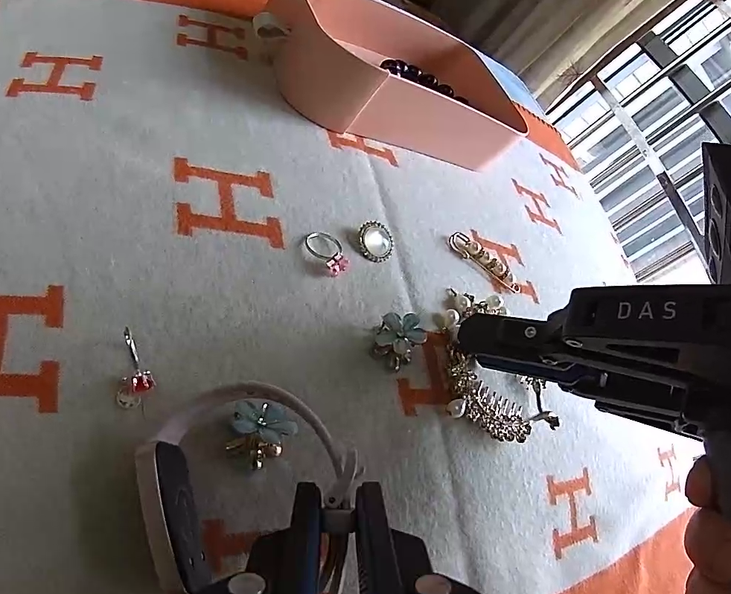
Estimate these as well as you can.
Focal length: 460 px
[INFO] the spot at (454, 574) observed depth: 155mm.
[INFO] which nearer the spot at (426, 350) or the spot at (310, 375): The spot at (310, 375).
[INFO] the spot at (310, 375) to the spot at (226, 324) dist: 36mm.
[INFO] camera range to the spot at (198, 273): 161mm.
[INFO] depth at the spot at (119, 81): 190mm.
[INFO] distance the spot at (426, 350) to the spot at (454, 574): 98mm.
[INFO] more distant of the spot at (62, 497) / the spot at (226, 324): The spot at (226, 324).
